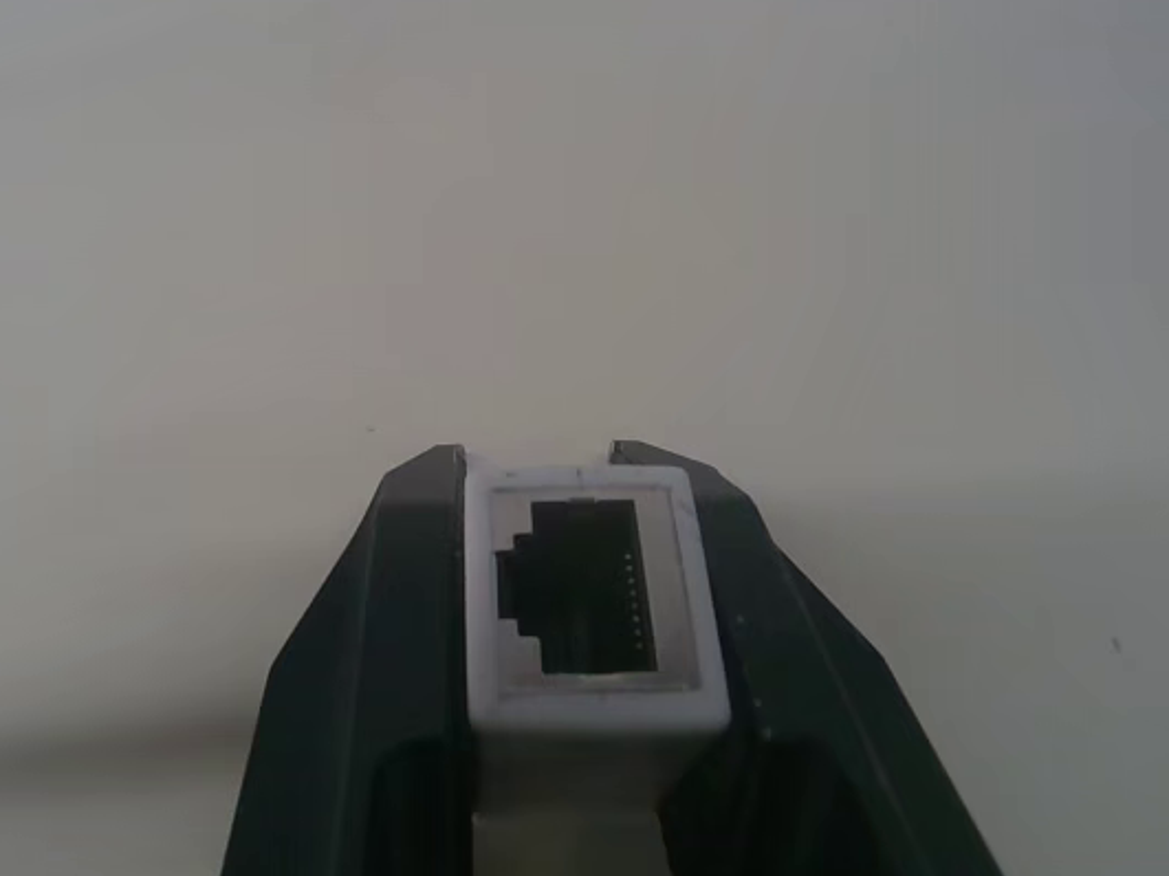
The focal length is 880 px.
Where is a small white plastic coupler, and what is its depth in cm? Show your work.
Pixel: (582, 597)
Edges: (591, 468), (601, 807)
Apparent span = sqrt((601 - 591)^2 + (807 - 468)^2) = 339 px
Actual span: about 2.9 cm
Depth = focal length * actual span / apparent span = 880 * 2.9 / 339 = 7.5 cm
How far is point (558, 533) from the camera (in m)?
0.072
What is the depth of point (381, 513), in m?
0.076
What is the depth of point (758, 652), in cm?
6.3
